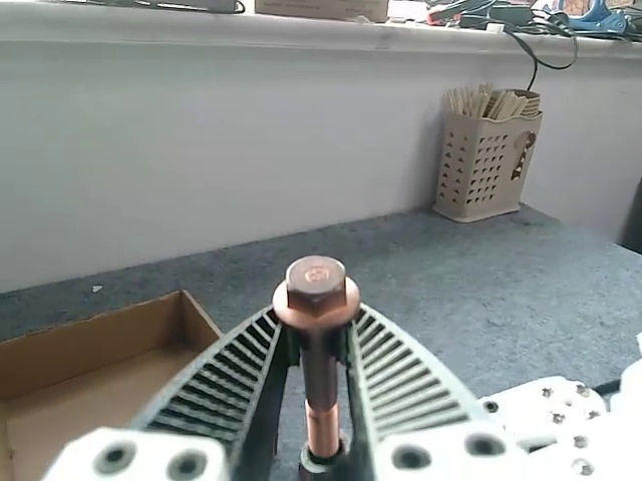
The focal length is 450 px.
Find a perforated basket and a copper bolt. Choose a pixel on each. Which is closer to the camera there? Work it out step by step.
Perforated basket: pixel (487, 154), depth ~ 64.4 cm
Copper bolt: pixel (317, 300), depth ~ 11.4 cm
Depths: 11.4 < 64.4
Closer: copper bolt
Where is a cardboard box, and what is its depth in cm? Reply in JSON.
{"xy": [74, 378], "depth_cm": 35.9}
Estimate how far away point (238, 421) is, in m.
0.09
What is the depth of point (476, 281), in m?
0.54
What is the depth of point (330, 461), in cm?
15.6
